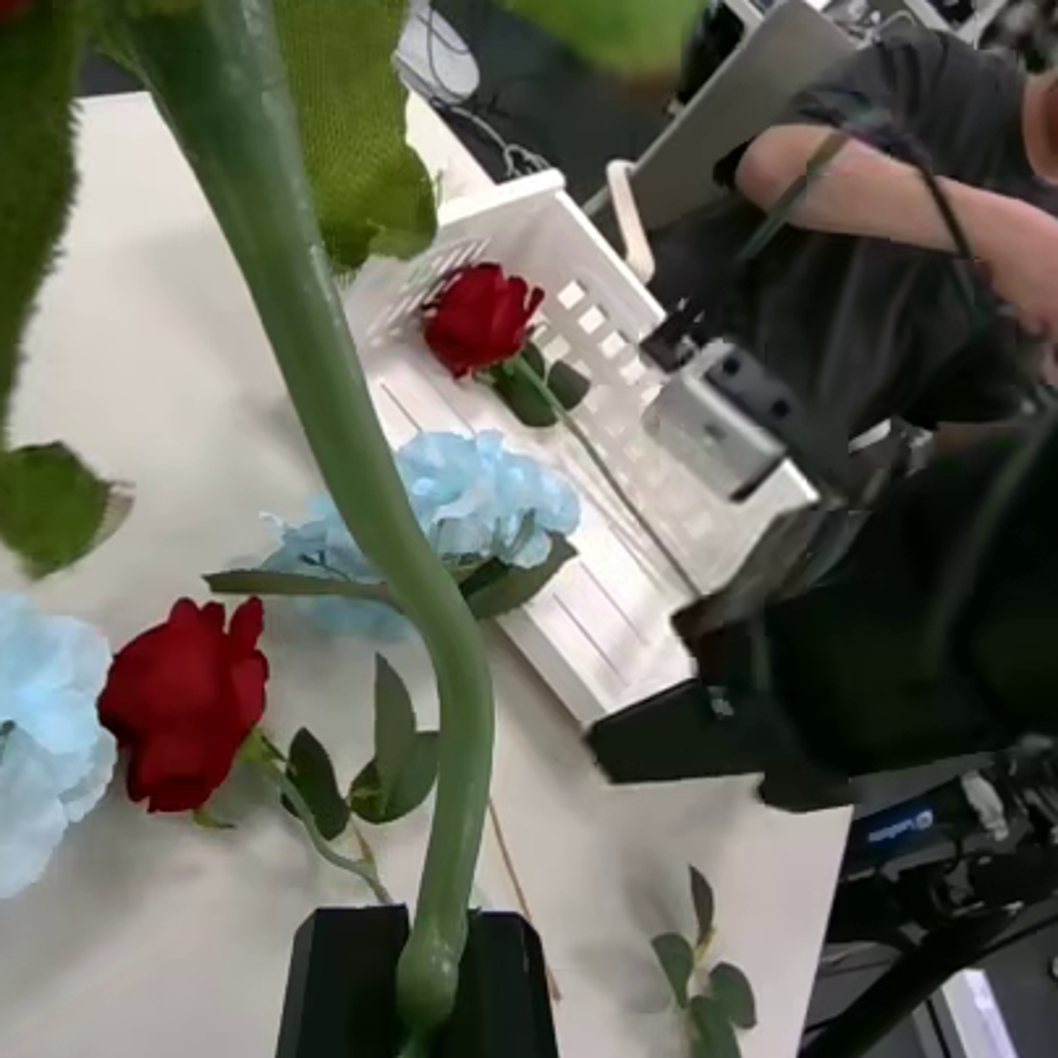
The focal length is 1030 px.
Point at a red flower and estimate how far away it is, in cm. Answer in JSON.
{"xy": [187, 697], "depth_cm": 40.6}
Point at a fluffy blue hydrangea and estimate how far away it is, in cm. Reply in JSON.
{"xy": [462, 498], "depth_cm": 48.4}
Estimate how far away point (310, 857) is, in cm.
46.4
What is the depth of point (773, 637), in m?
0.295
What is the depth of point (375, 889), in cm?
46.9
